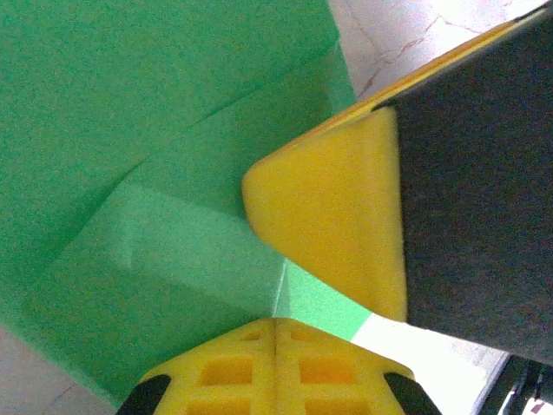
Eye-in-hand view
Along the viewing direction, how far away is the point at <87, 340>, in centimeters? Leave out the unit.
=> 6.4
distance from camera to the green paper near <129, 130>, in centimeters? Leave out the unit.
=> 6.1
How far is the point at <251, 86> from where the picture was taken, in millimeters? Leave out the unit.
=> 76
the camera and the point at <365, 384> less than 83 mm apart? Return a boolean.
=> true
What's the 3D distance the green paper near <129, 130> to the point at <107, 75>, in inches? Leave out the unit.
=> 0.4
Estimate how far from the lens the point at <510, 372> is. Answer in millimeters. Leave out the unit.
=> 272
